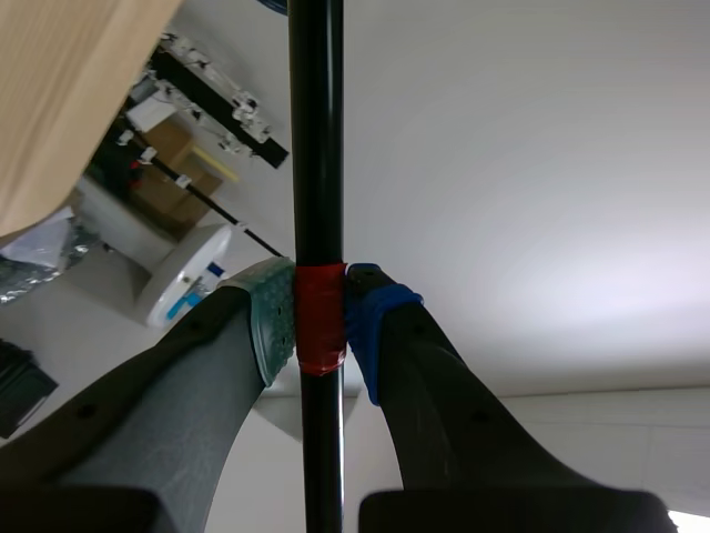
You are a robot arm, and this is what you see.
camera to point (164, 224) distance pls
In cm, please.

Close to 219.6 centimeters.

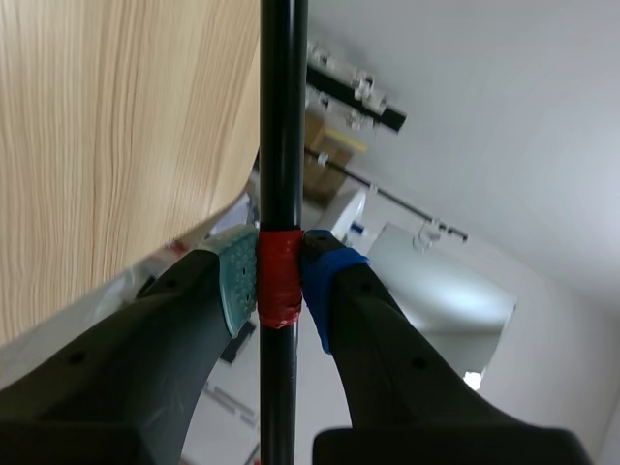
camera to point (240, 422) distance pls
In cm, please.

Close to 220.9 centimeters.

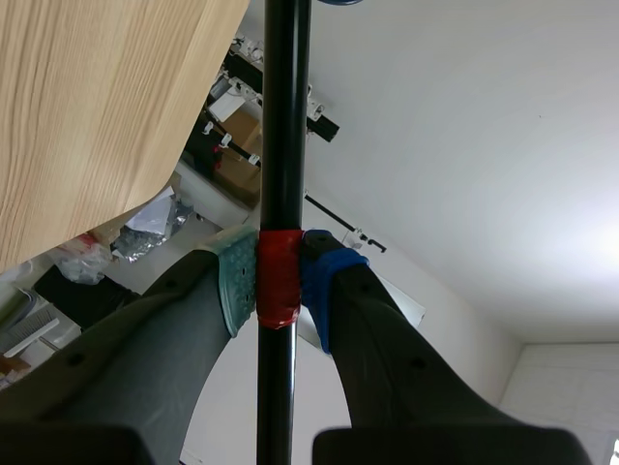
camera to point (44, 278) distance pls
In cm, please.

Close to 201.0 centimeters.

